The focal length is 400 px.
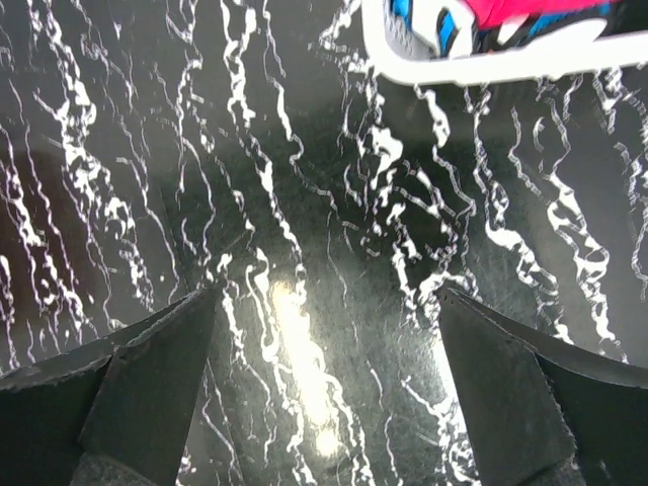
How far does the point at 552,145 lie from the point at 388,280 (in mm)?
192

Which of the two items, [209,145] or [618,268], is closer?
[618,268]

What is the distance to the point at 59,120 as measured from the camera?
0.46m

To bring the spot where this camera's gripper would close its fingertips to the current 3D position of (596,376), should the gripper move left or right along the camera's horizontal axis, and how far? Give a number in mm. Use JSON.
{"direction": "right", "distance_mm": 48}

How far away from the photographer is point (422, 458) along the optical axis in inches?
15.65

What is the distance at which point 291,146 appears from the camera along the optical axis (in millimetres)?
403

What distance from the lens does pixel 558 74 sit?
344 millimetres

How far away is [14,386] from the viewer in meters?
0.06

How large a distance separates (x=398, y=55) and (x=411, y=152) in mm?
114

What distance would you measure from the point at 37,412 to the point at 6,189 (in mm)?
564

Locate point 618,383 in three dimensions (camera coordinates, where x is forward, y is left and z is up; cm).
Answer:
(6.1, -4.5, -2.1)

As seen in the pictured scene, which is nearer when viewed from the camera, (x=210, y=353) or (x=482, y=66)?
(x=482, y=66)

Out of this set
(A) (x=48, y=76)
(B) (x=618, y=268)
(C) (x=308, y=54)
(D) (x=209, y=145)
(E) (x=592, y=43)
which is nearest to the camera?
(E) (x=592, y=43)

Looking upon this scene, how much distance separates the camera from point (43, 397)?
0.201 ft

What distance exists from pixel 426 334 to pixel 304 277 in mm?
134

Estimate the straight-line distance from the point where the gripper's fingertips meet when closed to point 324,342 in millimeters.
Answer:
273

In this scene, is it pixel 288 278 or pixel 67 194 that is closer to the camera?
pixel 288 278

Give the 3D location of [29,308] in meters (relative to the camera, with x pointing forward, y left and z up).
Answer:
(0.493, 0.375, -0.077)

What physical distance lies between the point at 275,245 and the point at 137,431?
1.071 ft

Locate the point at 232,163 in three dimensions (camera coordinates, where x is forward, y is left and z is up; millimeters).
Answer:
(418, 101, 89)

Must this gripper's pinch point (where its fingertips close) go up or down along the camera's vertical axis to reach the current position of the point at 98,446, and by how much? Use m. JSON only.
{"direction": "down", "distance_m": 0.019}

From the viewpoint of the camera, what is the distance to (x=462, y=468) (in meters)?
0.39

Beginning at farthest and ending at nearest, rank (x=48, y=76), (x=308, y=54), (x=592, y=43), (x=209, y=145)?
(x=48, y=76) > (x=209, y=145) > (x=308, y=54) > (x=592, y=43)

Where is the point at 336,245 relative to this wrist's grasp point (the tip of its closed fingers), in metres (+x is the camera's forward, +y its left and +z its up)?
(0.251, -0.010, 0.021)

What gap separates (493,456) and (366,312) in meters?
0.30

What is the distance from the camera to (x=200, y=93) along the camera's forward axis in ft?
1.38

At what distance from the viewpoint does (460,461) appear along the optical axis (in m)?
0.39
